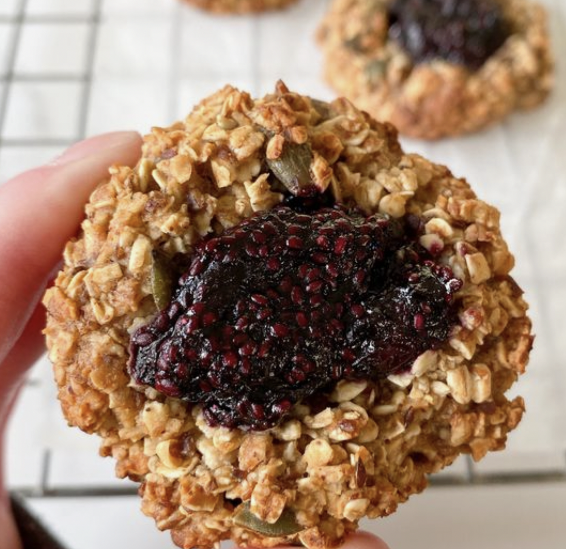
Query: Give me the direct distance from the dark purple jam filling at pixel x=295, y=313 to the green pumpkin seed at pixel x=266, y=527.
Result: I'd say 30 millimeters.
Query: please estimate depth for the dark purple jam filling at pixel x=295, y=313
Result: It's 173 millimeters away.
Query: At what distance from the camera does the green pumpkin seed at pixel x=266, y=527 appear?
Result: Maybe 174 millimeters.
Query: Depth estimate for the surface at x=397, y=291, please.
Result: I'd estimate 179 millimeters.
Query: Now find how far the surface at x=140, y=431 is from the surface at x=397, y=291.
Result: Somewhere around 42 millimeters.
Query: Can you estimate how far the surface at x=126, y=337 is from the surface at x=232, y=116?
Result: Approximately 36 millimeters.
Query: How far from the camera would you say the surface at x=232, y=116 is?
Result: Somewhere near 186 millimeters.
